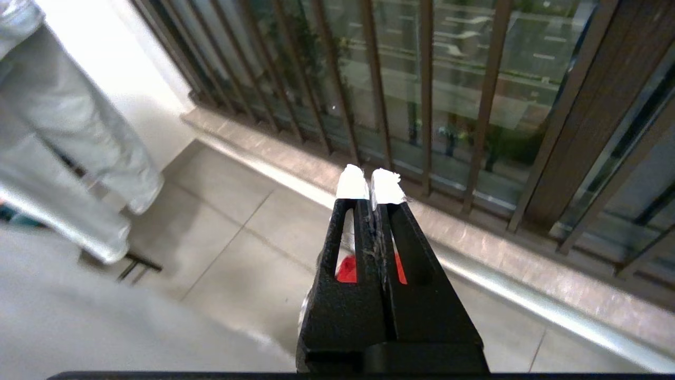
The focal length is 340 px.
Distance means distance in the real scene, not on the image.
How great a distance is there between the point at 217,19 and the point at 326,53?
1.459ft

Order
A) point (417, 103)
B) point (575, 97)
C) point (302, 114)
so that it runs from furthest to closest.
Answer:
point (302, 114) > point (417, 103) > point (575, 97)

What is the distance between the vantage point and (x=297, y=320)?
1.219 m

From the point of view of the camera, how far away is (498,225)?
0.917 metres

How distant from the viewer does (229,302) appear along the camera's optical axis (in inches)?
51.95

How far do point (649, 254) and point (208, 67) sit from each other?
1434mm

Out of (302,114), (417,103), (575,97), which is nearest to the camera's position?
(575,97)

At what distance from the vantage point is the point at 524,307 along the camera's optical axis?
3.295 feet

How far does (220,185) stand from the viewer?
1.691 m

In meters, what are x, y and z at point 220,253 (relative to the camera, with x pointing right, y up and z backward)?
(-0.511, -0.271, -1.464)

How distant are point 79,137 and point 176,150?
0.838 m

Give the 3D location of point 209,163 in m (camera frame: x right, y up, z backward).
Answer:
(-0.686, 0.142, -1.797)

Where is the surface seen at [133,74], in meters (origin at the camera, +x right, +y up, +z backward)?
(-0.854, 0.479, -1.402)

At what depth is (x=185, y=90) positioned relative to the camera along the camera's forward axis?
1.574 meters

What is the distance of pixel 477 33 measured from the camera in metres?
0.594

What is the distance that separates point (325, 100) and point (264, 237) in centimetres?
70.0

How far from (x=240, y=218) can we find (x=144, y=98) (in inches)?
26.30

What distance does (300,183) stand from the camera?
4.475ft

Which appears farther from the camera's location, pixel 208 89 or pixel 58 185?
pixel 208 89

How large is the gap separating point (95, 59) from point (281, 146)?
0.759 m

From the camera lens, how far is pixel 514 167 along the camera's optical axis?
789mm

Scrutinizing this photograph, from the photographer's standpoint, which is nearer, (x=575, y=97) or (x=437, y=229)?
(x=575, y=97)
